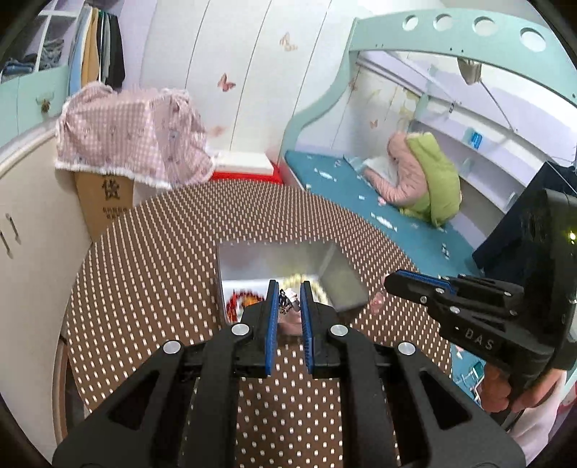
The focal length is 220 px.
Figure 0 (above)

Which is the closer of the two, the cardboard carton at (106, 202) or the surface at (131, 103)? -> The surface at (131, 103).
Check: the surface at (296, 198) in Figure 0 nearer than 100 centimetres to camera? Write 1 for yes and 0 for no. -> 1
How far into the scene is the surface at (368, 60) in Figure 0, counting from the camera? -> 123 centimetres.
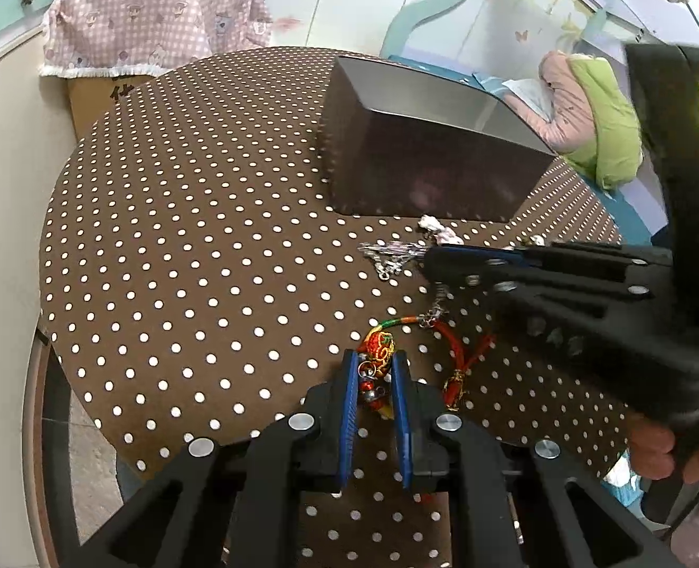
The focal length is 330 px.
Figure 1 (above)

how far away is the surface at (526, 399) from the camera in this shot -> 14 centimetres.
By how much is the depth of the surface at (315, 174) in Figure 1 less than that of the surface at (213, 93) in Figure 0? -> 101 centimetres.
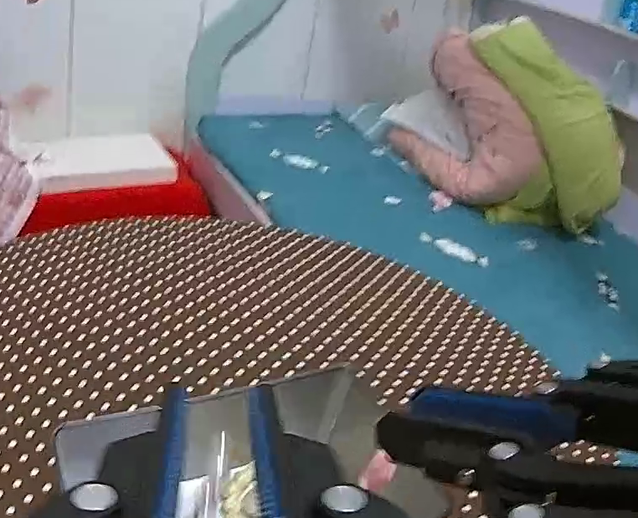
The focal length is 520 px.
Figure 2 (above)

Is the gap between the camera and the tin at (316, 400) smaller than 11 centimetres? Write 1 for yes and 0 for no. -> 0
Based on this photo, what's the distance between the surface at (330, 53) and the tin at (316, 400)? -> 167 centimetres.
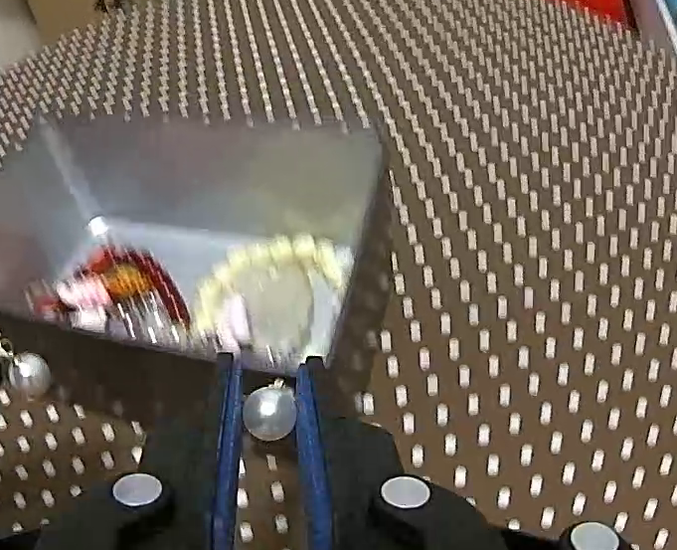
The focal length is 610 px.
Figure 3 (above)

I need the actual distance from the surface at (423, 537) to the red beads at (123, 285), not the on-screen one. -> 20 centimetres.
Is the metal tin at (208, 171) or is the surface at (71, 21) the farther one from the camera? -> The surface at (71, 21).
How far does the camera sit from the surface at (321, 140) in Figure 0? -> 165 centimetres.
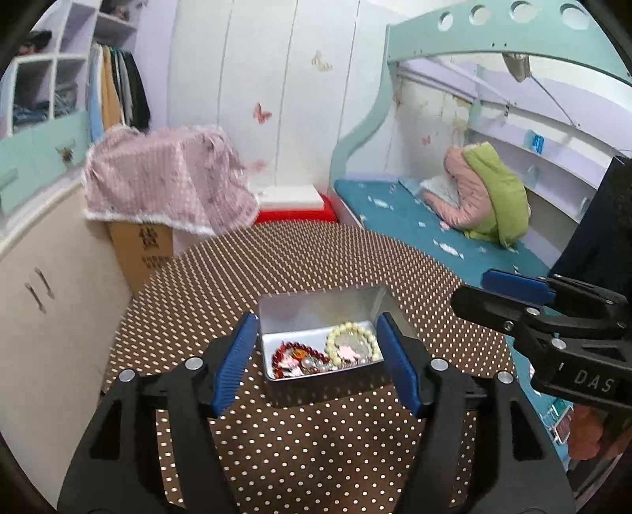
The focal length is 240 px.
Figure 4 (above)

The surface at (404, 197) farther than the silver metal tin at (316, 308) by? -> 127 centimetres.
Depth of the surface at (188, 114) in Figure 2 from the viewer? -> 159 centimetres.
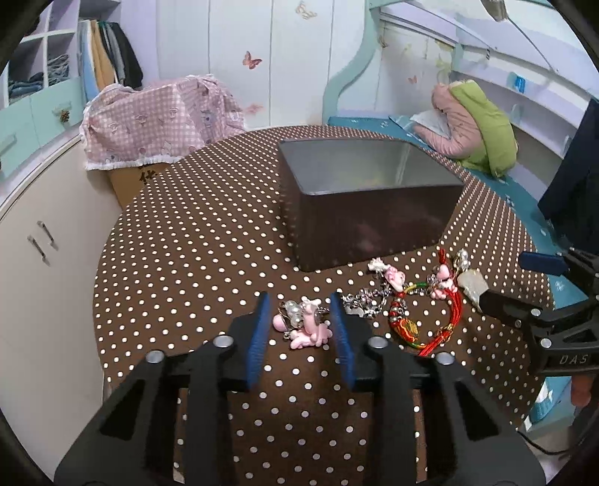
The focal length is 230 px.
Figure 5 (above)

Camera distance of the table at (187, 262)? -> 18 centimetres.
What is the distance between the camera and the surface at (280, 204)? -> 23 centimetres.
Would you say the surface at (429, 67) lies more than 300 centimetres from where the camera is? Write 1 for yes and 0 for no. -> 0
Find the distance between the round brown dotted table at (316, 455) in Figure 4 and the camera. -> 17 centimetres.
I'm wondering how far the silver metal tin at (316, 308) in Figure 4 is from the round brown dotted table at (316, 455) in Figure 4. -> 16 centimetres.
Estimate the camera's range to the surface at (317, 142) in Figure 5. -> 20 centimetres.
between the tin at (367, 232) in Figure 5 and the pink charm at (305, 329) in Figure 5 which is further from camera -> The tin.
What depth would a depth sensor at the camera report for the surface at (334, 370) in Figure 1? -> 14 centimetres.
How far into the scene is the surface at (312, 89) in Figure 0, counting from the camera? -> 137 centimetres.
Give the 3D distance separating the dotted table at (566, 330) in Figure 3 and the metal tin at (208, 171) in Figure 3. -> 15 centimetres.
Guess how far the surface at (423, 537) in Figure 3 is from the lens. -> 7 centimetres.
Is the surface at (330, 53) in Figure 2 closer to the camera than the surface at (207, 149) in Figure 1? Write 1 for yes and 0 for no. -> 0
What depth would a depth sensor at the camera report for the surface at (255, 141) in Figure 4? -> 141 centimetres.
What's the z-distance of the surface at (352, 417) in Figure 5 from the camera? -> 10 centimetres.
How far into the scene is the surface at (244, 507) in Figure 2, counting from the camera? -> 23 centimetres.
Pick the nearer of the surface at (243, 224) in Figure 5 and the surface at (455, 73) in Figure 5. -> The surface at (243, 224) in Figure 5.
